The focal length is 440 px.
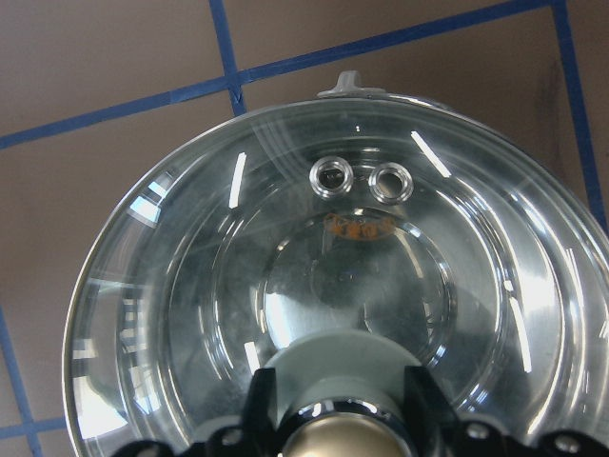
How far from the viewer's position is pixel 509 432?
0.706 ft

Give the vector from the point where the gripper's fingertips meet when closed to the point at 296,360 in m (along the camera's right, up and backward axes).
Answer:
(-0.016, 0.009, -0.007)

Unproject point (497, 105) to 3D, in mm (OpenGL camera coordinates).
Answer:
(133, 86, -314)

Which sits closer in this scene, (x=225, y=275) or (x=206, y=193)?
(x=206, y=193)

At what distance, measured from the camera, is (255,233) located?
0.254m

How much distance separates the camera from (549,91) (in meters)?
0.311

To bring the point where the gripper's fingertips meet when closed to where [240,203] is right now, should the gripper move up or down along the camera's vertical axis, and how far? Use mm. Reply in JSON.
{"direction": "up", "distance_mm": 72}

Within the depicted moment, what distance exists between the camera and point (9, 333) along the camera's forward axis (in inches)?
13.84

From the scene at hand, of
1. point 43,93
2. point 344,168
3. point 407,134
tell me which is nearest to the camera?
point 407,134

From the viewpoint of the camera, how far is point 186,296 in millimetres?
239

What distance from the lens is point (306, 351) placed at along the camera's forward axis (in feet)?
0.549

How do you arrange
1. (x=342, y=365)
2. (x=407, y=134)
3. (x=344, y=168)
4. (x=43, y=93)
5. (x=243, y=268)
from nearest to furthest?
(x=342, y=365) < (x=407, y=134) < (x=344, y=168) < (x=243, y=268) < (x=43, y=93)

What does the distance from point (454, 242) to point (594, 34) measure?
193 mm

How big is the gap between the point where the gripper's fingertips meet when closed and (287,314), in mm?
110

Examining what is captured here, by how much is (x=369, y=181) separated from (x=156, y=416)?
16.5cm

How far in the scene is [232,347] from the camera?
0.833 ft

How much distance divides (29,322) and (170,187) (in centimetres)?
23.4

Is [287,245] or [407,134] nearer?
[407,134]

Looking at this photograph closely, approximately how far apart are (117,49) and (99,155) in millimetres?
81

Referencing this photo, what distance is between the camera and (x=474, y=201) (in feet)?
0.745

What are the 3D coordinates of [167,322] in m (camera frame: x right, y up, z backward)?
(-0.075, -0.051, -0.232)

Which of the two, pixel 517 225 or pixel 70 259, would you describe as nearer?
pixel 517 225

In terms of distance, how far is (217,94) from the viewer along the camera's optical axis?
326 mm

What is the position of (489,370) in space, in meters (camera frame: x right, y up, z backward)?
(0.102, -0.083, -0.251)

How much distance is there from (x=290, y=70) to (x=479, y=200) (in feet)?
0.563

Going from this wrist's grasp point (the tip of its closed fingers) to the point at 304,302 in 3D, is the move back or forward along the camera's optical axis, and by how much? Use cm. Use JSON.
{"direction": "forward", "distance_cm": 11.0}

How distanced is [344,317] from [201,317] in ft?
0.280
